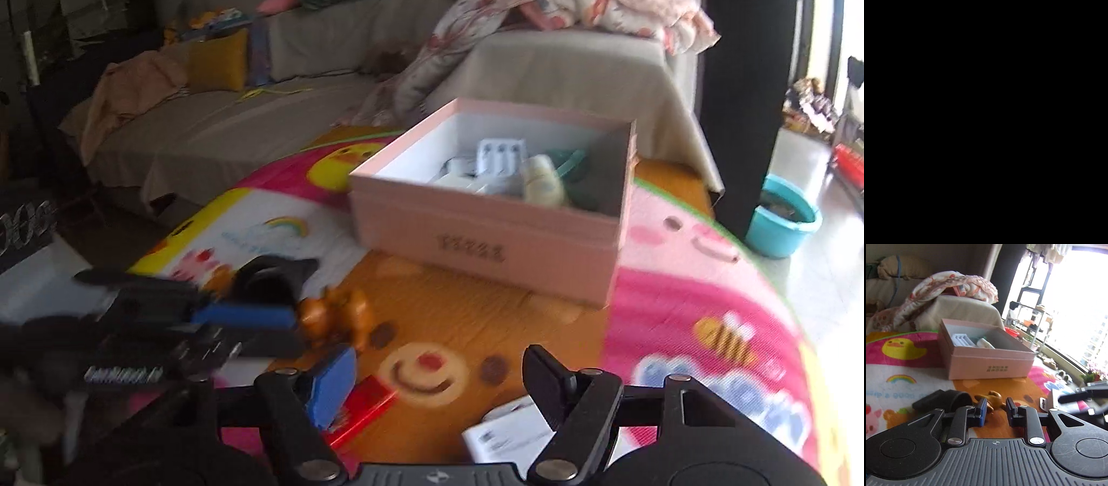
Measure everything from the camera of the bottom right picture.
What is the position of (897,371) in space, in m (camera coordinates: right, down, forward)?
(-0.165, 0.011, 0.219)

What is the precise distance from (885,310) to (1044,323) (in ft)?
7.47

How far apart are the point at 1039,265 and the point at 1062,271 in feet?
2.08

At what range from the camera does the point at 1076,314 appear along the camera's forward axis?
1.96 metres

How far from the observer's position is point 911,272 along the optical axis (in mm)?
727

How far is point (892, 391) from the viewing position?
0.575 ft

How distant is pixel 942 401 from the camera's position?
0.527 feet

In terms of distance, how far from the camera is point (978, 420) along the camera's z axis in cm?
9.7

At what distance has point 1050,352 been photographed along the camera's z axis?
219.2 centimetres

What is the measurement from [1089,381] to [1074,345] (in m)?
0.95

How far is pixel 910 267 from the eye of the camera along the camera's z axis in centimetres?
70.8

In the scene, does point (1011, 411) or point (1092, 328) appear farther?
point (1092, 328)

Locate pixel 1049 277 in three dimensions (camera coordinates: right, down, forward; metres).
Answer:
(1.211, -1.769, 2.175)

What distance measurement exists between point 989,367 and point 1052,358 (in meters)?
2.18

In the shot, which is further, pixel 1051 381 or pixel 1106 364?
pixel 1106 364

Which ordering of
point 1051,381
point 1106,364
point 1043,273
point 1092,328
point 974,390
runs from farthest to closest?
1. point 1043,273
2. point 1092,328
3. point 1106,364
4. point 1051,381
5. point 974,390

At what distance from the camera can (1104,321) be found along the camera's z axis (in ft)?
5.09

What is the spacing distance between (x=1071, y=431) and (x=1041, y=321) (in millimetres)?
2202

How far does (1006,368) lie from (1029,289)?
9.918ft

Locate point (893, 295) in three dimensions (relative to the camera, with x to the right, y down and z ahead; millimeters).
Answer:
(-681, -494, 744)

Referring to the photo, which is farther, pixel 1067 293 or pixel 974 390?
pixel 1067 293

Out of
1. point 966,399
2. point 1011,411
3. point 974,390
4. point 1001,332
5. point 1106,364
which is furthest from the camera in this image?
point 1106,364

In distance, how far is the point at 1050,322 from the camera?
6.733 feet
